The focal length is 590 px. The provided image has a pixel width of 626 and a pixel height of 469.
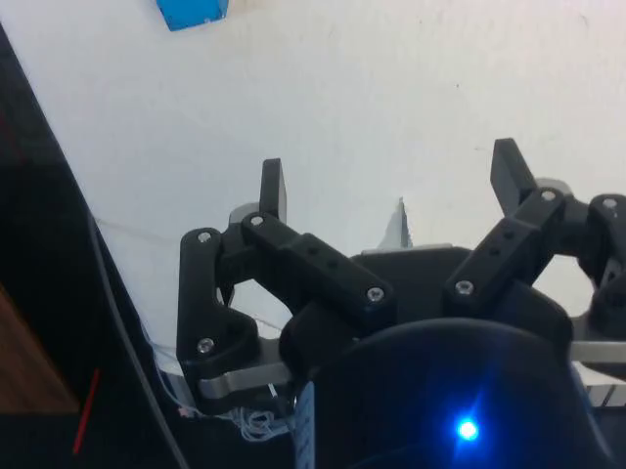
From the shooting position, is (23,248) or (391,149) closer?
(391,149)

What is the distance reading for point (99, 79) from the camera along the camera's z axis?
1.964 feet

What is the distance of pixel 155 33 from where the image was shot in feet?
1.84

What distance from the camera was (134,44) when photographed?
1.871 ft

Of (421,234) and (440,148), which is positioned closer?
(440,148)

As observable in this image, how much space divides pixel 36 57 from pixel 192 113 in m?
0.15

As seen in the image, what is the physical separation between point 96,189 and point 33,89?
135 mm

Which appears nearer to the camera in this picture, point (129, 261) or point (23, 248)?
point (129, 261)

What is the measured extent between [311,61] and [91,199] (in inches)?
12.67

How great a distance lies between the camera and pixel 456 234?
746mm

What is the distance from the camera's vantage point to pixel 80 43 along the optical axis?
571 millimetres

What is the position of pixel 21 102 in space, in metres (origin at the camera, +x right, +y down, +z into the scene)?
(-0.657, -0.320, 1.342)

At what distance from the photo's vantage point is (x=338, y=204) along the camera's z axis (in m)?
0.71

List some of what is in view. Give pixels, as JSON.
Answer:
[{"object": "blue cube", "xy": [193, 13]}]

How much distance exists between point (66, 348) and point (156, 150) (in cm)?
77.1

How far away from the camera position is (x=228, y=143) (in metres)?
0.65

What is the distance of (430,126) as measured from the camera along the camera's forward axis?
0.63 metres

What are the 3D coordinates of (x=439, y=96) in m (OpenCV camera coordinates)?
(0.126, -0.151, 0.605)
